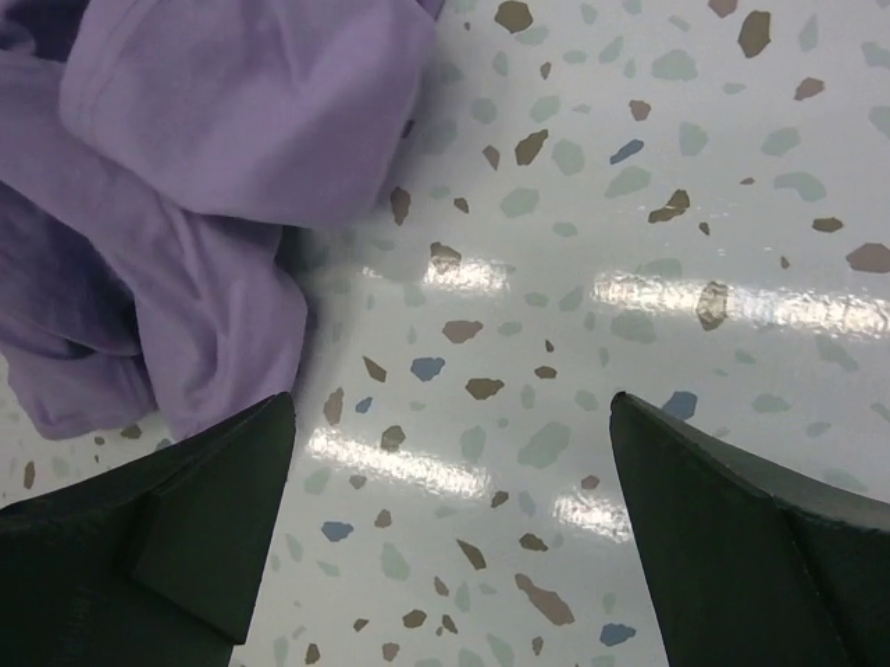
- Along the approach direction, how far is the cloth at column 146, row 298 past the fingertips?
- Estimated 4.6 inches.
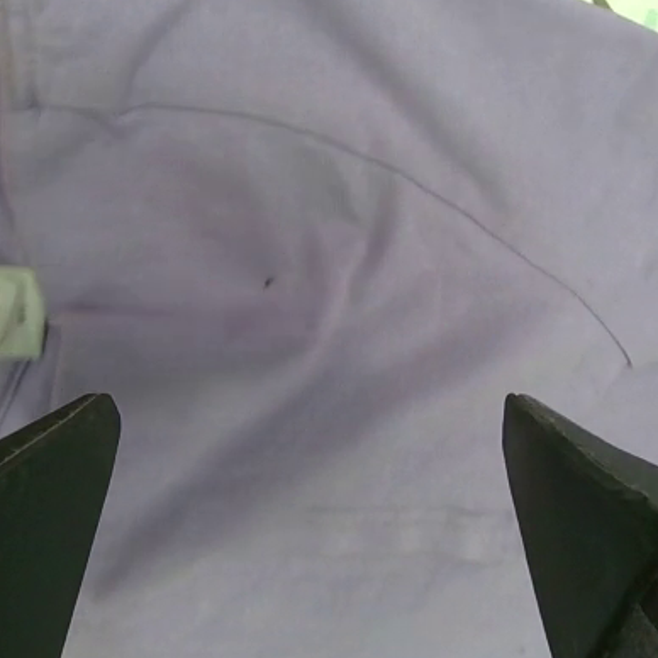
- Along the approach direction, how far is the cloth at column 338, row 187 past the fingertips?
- Estimated 3.2 inches.
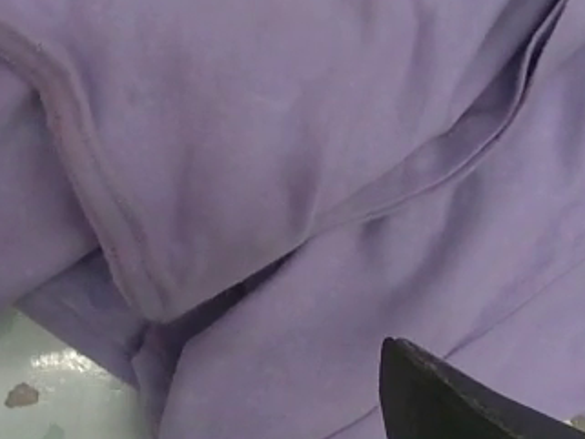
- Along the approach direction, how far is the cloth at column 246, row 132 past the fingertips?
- Estimated 3.3 inches.
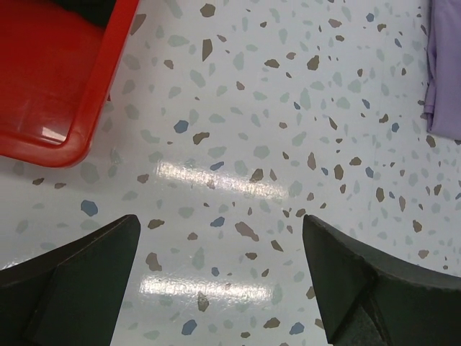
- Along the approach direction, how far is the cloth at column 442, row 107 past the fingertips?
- Estimated 9.8 inches.
